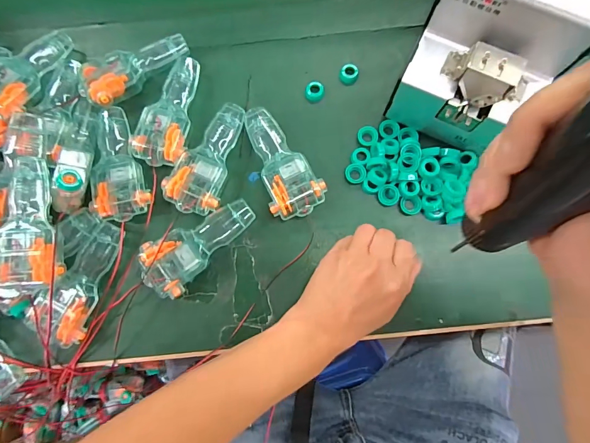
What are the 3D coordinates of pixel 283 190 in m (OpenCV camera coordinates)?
(-0.011, -0.032, 0.367)

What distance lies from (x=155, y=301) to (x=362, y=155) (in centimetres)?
27.2

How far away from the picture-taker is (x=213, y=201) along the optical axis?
368 millimetres

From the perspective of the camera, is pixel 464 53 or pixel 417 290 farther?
pixel 417 290

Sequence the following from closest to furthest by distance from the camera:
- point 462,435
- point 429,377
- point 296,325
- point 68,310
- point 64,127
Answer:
point 296,325 → point 68,310 → point 64,127 → point 462,435 → point 429,377

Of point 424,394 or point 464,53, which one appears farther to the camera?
point 424,394

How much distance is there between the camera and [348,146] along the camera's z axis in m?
0.401

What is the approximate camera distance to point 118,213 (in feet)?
1.219

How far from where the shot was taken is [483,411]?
0.464 meters

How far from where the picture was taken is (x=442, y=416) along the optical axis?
0.467 meters

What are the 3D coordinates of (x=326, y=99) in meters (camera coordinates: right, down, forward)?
(0.036, -0.142, 0.416)

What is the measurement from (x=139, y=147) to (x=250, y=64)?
0.160 meters

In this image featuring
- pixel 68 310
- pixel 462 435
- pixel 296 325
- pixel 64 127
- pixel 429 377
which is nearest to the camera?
pixel 296 325

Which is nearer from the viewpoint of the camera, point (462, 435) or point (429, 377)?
point (462, 435)

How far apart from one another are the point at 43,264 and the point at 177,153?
0.164 m

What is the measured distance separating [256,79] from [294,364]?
12.35 inches

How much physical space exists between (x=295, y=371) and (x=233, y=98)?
301 mm

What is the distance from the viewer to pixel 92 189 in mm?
370

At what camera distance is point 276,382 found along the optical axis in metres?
0.292

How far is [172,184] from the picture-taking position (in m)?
0.369

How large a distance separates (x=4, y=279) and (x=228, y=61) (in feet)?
1.052

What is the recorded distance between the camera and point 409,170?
1.239ft

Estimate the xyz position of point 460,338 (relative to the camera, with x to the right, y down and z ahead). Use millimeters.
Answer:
(247, 176, 534)
